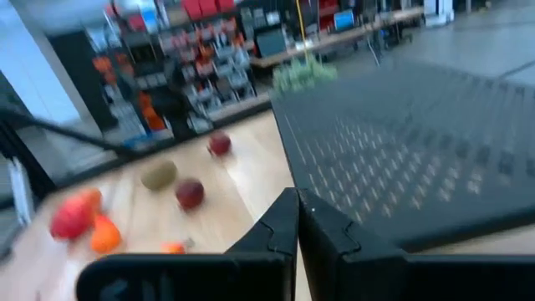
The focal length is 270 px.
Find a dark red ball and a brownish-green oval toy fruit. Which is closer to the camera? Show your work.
Dark red ball: at (190, 191), depth ≈ 43.8 cm
Brownish-green oval toy fruit: at (159, 176), depth ≈ 53.2 cm
Compare the depths: 43.8 < 53.2
Closer to the camera: dark red ball
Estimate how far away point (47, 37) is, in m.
3.319
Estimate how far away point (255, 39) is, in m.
2.297
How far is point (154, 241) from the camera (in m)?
0.400
